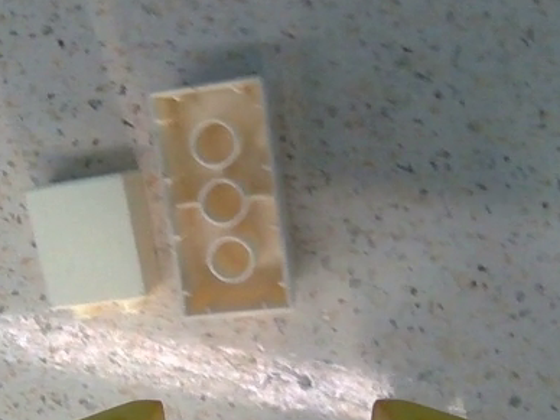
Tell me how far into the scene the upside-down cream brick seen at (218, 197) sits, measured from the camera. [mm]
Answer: 155 millimetres.
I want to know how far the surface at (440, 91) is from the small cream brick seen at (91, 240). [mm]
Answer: 111 millimetres.
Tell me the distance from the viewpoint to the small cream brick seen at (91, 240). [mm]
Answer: 165 millimetres.
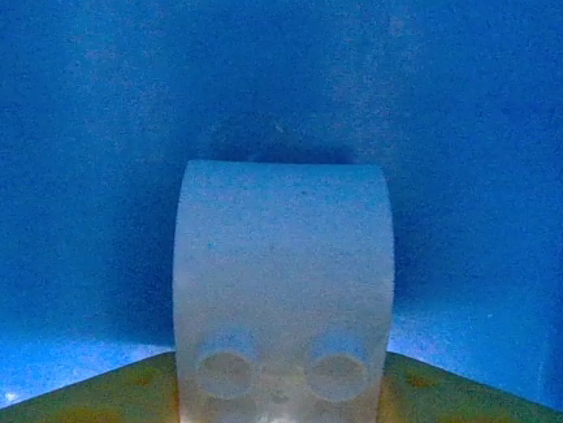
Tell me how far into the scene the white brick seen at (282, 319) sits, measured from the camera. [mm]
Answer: 73 millimetres.
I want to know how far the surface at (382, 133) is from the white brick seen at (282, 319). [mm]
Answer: 40 millimetres.
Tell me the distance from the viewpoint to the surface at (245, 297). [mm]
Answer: 73 millimetres.
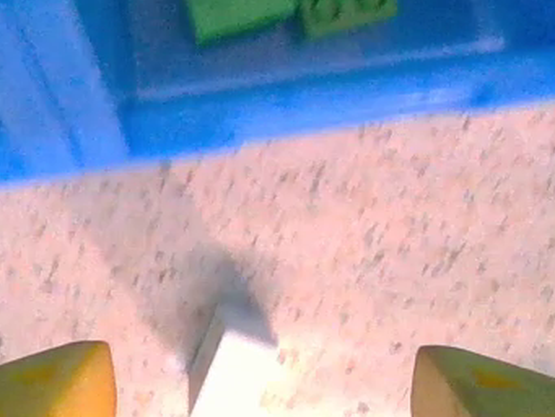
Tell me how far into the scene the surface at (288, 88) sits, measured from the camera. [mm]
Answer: 173 millimetres.
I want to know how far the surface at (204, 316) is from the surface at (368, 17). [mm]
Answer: 120 millimetres.
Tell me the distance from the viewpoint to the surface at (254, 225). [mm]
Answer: 232 millimetres.
